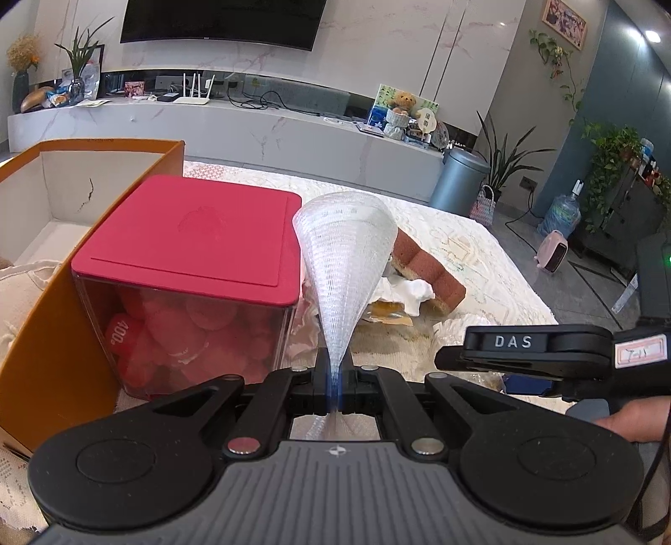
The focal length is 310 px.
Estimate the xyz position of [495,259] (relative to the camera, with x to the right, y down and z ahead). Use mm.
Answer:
(279, -38, 497)

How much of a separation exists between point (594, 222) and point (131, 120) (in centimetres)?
338.2

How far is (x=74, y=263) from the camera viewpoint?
0.111 meters

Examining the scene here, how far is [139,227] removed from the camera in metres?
0.143

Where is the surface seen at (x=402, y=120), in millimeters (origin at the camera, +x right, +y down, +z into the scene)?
(377, -901, 1575)

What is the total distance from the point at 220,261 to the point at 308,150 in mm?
1599

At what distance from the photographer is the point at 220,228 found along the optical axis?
161 mm

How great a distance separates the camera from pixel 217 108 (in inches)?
54.46

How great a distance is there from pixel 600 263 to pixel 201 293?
336.1cm

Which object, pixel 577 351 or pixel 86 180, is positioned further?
pixel 86 180

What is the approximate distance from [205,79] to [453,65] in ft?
4.813

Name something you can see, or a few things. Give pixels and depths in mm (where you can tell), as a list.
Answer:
- red-lidded box (189, 235): 150 mm
- white foam mesh sleeve (346, 252)
- orange cardboard box (55, 302)

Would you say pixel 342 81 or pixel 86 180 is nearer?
pixel 86 180

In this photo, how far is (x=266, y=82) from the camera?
1.524 metres

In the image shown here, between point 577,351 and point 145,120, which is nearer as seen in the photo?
point 577,351

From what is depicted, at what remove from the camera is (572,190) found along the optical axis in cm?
188.7

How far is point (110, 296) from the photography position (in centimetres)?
12.7

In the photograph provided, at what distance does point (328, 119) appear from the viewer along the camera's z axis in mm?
1599
